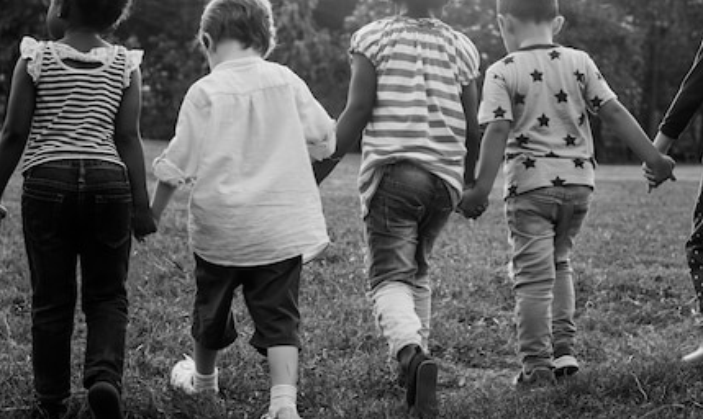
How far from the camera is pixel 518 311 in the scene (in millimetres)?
4101

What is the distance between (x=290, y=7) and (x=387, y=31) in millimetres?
20250

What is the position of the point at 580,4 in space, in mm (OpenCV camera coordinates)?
(5618, -5035, 24694)

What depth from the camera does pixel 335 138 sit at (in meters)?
3.65

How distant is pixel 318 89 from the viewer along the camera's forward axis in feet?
83.8

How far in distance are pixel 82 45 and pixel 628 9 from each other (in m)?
26.6

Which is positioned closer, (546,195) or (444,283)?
(546,195)

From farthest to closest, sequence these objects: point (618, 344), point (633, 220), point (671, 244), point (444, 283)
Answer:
1. point (633, 220)
2. point (671, 244)
3. point (444, 283)
4. point (618, 344)

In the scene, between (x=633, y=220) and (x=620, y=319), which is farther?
(x=633, y=220)

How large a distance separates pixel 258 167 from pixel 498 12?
1.34m

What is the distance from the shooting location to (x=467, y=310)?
18.2 feet

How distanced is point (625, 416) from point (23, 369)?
7.77 ft

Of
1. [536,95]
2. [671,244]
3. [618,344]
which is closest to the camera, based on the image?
[536,95]

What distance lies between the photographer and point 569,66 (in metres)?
4.05

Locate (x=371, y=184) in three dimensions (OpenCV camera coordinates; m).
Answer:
(0.07, -0.10, 3.82)

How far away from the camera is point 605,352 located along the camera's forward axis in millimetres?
4792

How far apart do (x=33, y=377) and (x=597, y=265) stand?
13.9 feet

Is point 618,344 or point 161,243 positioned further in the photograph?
point 161,243

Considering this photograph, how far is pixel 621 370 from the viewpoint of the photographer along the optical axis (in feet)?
13.6

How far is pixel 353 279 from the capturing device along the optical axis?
20.6ft

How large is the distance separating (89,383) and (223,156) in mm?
869

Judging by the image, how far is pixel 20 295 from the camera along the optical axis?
18.0 feet

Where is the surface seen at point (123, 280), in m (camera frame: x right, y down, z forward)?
(-0.79, 0.25, 3.53)
